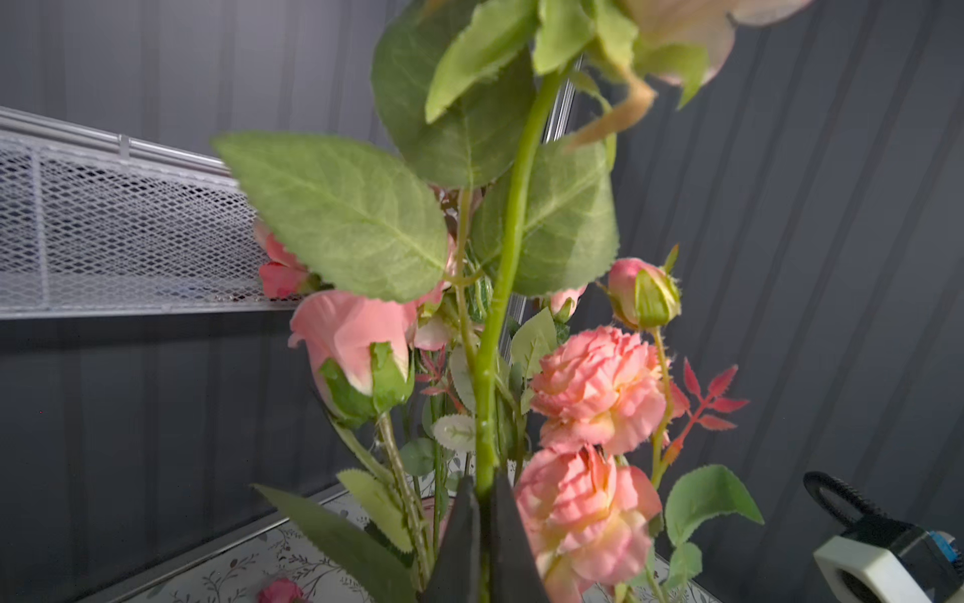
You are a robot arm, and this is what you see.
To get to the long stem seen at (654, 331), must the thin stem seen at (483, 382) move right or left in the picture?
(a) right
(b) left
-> (a)
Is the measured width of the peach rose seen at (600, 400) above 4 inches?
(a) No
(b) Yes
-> (a)
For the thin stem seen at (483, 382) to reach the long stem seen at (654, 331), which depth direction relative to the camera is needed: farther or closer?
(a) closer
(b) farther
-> (b)
